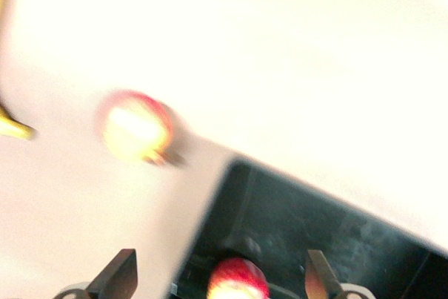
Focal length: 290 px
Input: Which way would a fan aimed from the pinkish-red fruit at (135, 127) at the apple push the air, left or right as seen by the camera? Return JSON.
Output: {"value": "right"}
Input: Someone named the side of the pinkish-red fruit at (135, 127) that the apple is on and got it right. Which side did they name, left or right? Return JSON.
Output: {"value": "right"}
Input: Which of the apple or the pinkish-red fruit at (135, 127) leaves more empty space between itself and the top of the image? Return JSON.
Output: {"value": "the apple"}
